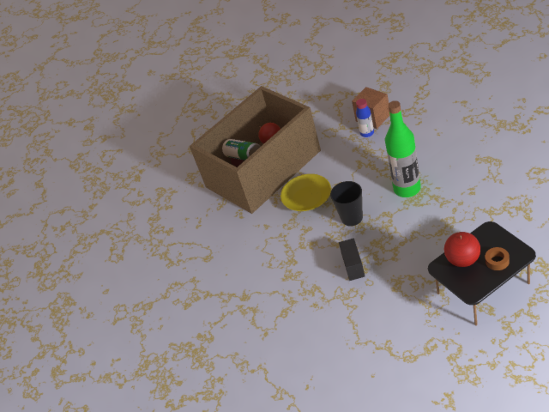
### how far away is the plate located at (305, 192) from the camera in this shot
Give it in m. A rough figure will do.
~2.4 m

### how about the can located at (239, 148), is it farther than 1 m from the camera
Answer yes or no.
yes

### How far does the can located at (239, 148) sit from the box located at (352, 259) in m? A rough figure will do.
~0.5 m

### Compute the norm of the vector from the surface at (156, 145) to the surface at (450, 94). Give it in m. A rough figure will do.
~0.9 m

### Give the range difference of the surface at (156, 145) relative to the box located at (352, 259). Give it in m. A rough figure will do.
~0.6 m

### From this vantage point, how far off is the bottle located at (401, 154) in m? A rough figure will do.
~2.1 m

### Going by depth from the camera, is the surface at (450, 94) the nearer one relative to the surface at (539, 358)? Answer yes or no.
no

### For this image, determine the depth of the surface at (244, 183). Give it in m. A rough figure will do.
~2.3 m

